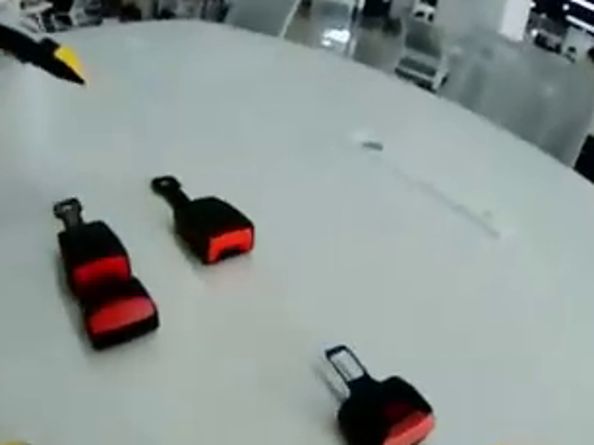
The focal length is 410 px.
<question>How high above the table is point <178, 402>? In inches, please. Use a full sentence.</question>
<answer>Measured up from the table, point <178, 402> is at 0.0 inches.</answer>
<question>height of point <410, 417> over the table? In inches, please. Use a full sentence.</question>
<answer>Point <410, 417> is 1.3 inches above the table.</answer>
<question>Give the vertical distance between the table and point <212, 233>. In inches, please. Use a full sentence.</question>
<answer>Relative to the table, the height of point <212, 233> is 1.0 inches.</answer>
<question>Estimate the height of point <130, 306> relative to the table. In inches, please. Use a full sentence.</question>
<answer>Measured up from the table, point <130, 306> is at 1.2 inches.</answer>
